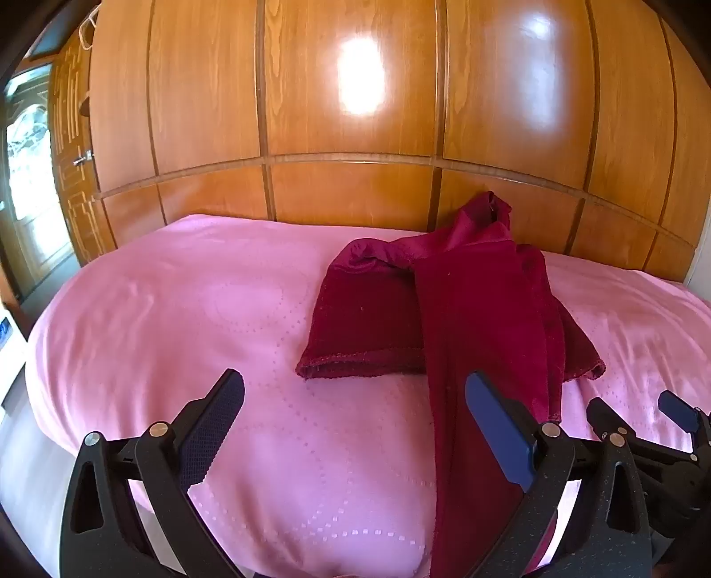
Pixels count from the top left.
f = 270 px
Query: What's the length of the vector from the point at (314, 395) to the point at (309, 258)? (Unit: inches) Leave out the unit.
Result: 10.1
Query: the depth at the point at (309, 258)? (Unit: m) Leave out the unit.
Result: 0.434
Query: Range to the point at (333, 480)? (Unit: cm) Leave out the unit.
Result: 16.6
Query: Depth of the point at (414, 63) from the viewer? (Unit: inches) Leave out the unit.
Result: 15.6
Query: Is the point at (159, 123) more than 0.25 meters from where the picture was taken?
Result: Yes.
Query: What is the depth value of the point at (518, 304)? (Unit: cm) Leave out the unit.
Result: 26.9
